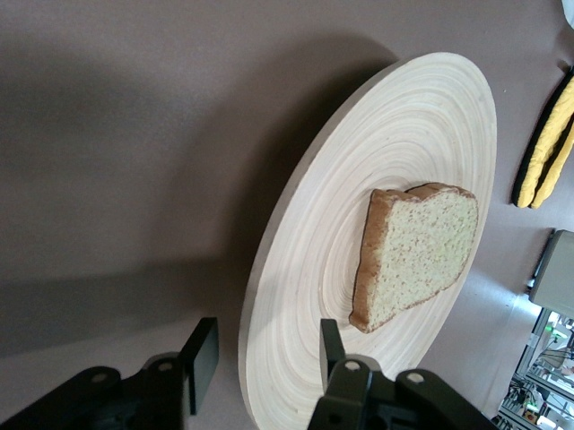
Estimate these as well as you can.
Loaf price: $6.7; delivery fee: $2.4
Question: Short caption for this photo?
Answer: Bread slice on a round wooden board

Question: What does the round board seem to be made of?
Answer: It seems to be made of light-coloured wood.

Question: How far is the bread @ 417,252 away from point 296,199, in cm?
Answer: 17.1 centimeters

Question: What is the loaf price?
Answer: $6.7

Question: Which has more distance from the camera: the bread @ 417,252 or point 100,262?
Answer: the bread @ 417,252

Question: depth of point 33,372
Answer in cm.
Answer: 14.4 centimeters

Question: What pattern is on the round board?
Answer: It has curved, concentric wood-grain rings.

